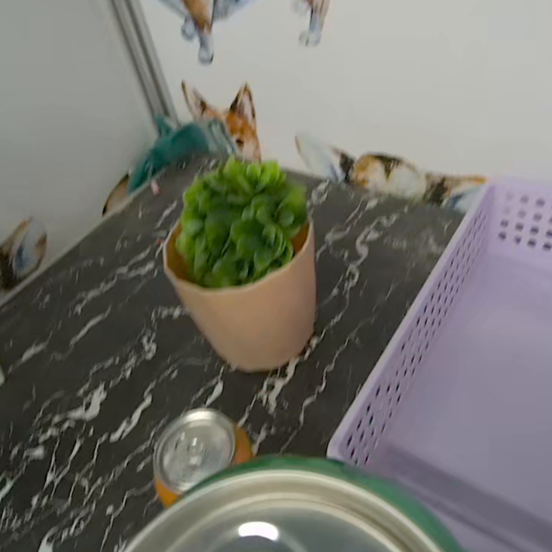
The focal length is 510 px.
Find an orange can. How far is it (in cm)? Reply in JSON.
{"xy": [201, 444], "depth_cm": 33.0}
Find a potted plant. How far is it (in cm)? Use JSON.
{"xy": [241, 240], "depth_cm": 43.2}
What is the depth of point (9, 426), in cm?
52.4
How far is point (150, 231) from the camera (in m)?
0.720
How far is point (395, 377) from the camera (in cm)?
41.0
